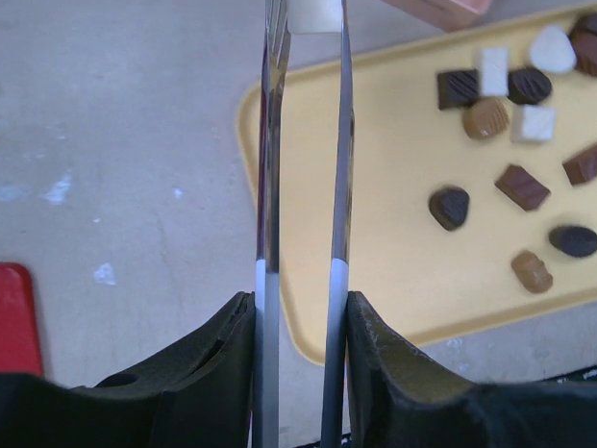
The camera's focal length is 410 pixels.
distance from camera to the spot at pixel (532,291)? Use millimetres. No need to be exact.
310

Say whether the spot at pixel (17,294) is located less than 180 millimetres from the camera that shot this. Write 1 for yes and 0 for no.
0

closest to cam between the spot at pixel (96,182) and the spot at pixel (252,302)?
spot at pixel (252,302)

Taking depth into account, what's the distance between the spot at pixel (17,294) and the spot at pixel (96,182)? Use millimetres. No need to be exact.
104

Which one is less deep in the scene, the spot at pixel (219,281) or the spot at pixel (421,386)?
spot at pixel (421,386)

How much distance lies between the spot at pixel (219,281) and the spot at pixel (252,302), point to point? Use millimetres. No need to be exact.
198

